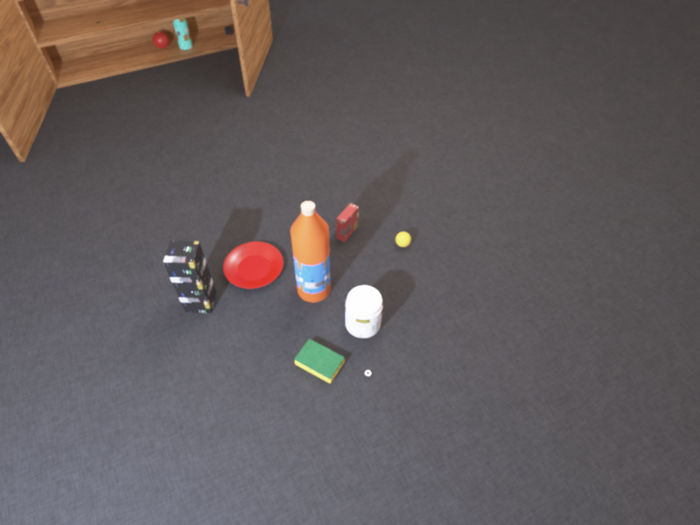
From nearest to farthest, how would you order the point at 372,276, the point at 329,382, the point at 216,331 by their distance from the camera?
the point at 329,382
the point at 216,331
the point at 372,276

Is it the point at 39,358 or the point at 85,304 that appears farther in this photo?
the point at 85,304

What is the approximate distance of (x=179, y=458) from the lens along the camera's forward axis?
1.062 metres

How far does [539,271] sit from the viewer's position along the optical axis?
4.560 feet

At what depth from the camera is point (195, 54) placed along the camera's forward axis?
205.7cm

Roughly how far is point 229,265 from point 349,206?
0.372 meters

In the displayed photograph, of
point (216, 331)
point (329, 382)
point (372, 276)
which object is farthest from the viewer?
point (372, 276)

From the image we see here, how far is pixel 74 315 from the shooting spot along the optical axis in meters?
1.280

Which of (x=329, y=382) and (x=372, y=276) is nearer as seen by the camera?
(x=329, y=382)

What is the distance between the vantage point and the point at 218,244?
1.435 meters

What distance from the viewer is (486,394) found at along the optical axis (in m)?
1.163

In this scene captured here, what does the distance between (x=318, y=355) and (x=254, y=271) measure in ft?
1.070

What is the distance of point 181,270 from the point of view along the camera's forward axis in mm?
1151

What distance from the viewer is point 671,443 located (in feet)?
3.602

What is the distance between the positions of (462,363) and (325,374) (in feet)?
1.093

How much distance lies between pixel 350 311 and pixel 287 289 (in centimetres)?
23.1

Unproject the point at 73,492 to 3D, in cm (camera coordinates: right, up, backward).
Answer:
(-56.0, -46.6, -101.9)

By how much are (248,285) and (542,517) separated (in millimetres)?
856

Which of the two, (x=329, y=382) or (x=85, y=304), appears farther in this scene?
(x=85, y=304)

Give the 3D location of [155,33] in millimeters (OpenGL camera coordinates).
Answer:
(-787, 924, -2027)

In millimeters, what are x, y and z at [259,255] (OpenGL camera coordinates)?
(-254, 21, -1407)

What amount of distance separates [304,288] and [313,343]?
14.8 cm

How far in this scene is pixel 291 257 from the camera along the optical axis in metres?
1.408
